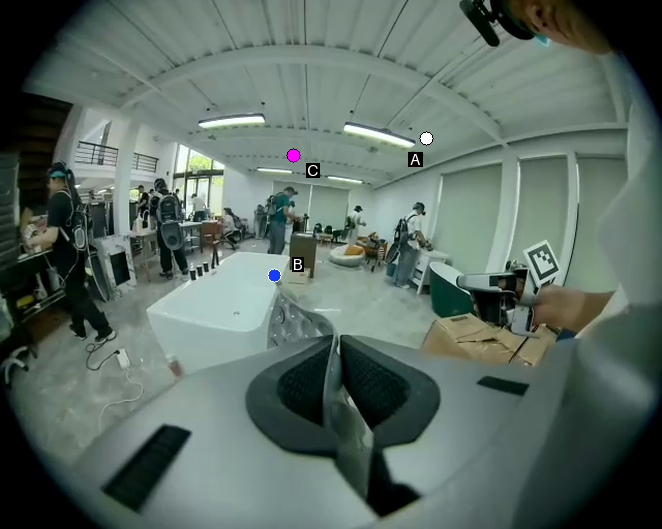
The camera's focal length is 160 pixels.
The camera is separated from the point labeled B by 1.37 m.
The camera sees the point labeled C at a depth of 4.01 m.
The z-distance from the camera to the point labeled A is 2.18 m.
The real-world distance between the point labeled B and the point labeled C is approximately 4.21 m.
